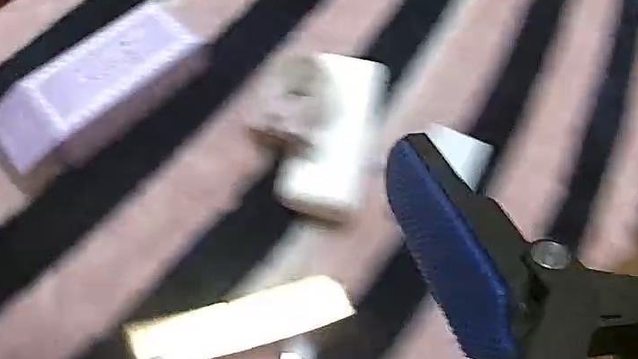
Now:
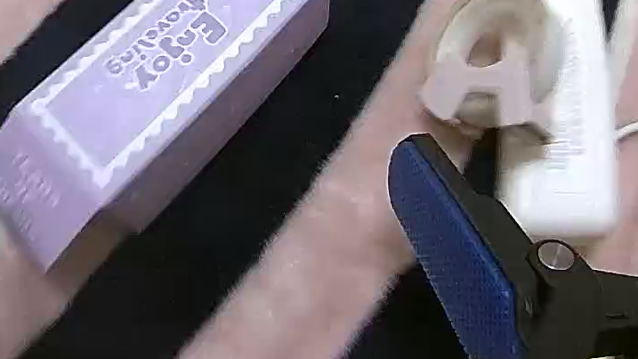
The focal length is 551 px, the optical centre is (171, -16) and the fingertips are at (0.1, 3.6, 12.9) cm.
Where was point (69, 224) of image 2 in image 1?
[39, 152]
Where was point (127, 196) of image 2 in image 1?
[73, 141]
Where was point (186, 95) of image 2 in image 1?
[115, 91]
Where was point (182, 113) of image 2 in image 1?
[112, 99]
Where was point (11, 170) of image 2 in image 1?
[7, 118]
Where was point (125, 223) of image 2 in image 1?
[66, 159]
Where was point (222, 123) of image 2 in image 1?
[131, 111]
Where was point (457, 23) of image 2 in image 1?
[278, 78]
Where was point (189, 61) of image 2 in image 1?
[120, 72]
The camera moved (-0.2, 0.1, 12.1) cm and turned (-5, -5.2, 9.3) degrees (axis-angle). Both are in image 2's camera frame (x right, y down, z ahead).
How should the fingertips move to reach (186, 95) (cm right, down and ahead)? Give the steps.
Match in image 1: (115, 91)
Lens distortion: small
Corrected for the turn = (115, 91) rotated by (5, 5.2, -9.3) degrees = (179, 45)
Disparity in y = 45 - 95 = -50 px
Pixels from centre = 45 - (-16) = 61 px
Depth = (focal length * move down - pixels from centre * move ahead) / disparity = (551 * 0.1 - 61 * 12.1) / (-50) = (55.1 - 738.1) / (-50) = -683 / (-50) = 13.7 cm
Right of the camera = (x - centre x) * depth / focal length = (186 - 171) * 13.7 / 551 = 0.4 cm
Down from the camera = (y - centre y) * depth / focal length = (95 - (-16)) * 13.7 / 551 = 2.8 cm
From the fingertips = (right, down, depth) - fingertips = (0.4, 2.8, 13.7) - (0.1, 3.6, 12.9) = (0.3, -0.8, 0.8) cm
Would the fingertips close on that exact spot? maybe
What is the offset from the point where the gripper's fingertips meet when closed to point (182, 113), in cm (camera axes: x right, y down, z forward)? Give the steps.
Match in image 1: (112, 99)
Lens distortion: small
Corrected for the turn = (112, 99) rotated by (5, 5.2, -9.3) degrees = (178, 53)
Disparity in y = 53 - 113 = -60 px
Pixels from centre = 53 - (-16) = 69 px
Depth = (focal length * move down - pixels from centre * move ahead) / disparity = (551 * 0.1 - 69 * 12.1) / (-60) = (55.1 - 834.9) / (-60) = -779.8 / (-60) = 13.0 cm
Right of the camera = (x - centre x) * depth / focal length = (182 - 171) * 13.0 / 551 = 0.3 cm
Down from the camera = (y - centre y) * depth / focal length = (113 - (-16)) * 13.0 / 551 = 3.0 cm
From the fingertips = (right, down, depth) - fingertips = (0.3, 3.0, 13.0) - (0.1, 3.6, 12.9) = (0.2, -0.6, 0.1) cm
Would the fingertips close on that exact spot? yes
